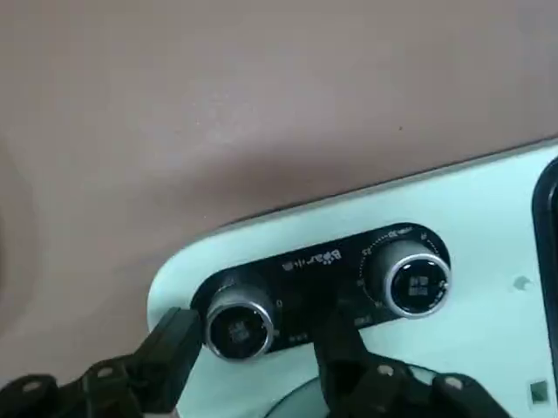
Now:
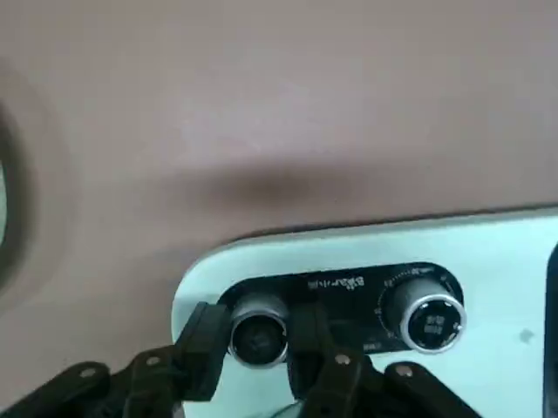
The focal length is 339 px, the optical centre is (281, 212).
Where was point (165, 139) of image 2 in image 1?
[119, 141]
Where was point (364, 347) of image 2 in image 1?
[355, 323]
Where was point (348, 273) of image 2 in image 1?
[323, 248]
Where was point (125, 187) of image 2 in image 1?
[88, 197]
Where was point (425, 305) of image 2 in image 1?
[407, 266]
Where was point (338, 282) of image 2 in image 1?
[314, 259]
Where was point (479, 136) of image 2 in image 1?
[445, 84]
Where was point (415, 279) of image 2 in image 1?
[393, 242]
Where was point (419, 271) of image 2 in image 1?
[397, 233]
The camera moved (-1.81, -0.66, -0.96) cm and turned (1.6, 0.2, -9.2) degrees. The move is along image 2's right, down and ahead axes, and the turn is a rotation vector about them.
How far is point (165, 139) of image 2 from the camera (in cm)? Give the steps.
Same point in image 1: (119, 141)
Lens distortion: small
With the camera's turn undone = (119, 141) rotated by (-1.6, -0.2, 9.2) degrees = (131, 126)
Shift in x = 131 - 165 = -34 px
Pixels from centre = 131 - 281 = -150 px
Depth = (focal length * move right - pixels from centre * move ahead) / shift = (339 * (-1.81) - (-150) * (-0.96)) / (-34) = (-613.59 - 144) / (-34) = -757.59 / (-34) = 22.3 cm
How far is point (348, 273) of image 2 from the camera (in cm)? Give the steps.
Same point in image 1: (323, 248)
Lens distortion: small
With the camera's turn undone = (323, 248) rotated by (-1.6, -0.2, 9.2) degrees = (315, 264)
Shift in x = 315 - 348 = -33 px
Pixels from centre = 315 - 281 = 34 px
Depth = (focal length * move right - pixels from centre * move ahead) / shift = (339 * (-1.81) - 34 * (-0.96)) / (-33) = (-613.59 - (-32.64)) / (-33) = -580.95 / (-33) = 17.6 cm
